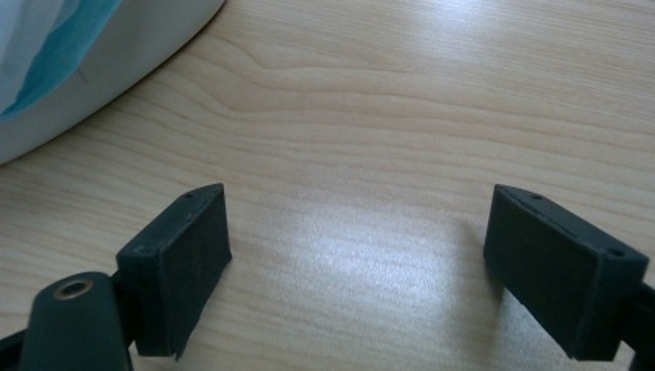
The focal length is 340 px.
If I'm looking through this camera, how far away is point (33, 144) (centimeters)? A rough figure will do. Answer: 12 centimeters
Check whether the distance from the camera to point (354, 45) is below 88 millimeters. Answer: no
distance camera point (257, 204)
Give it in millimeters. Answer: 110 millimeters
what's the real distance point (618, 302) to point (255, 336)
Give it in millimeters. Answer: 81 millimeters
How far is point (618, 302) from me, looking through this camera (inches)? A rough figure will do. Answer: 2 inches
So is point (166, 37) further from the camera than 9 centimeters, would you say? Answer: yes
